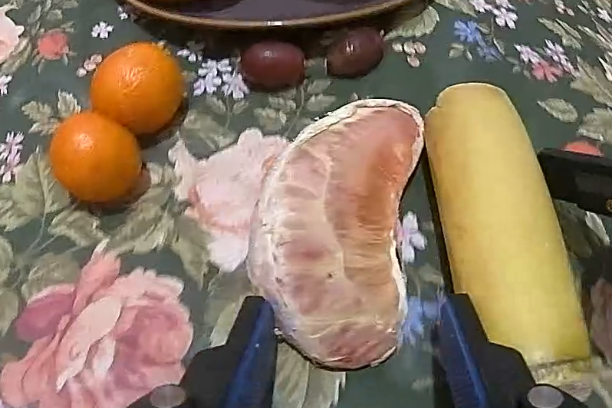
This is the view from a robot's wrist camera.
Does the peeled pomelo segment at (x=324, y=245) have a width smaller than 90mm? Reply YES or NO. YES
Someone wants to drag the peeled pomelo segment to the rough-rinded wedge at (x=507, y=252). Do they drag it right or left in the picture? right
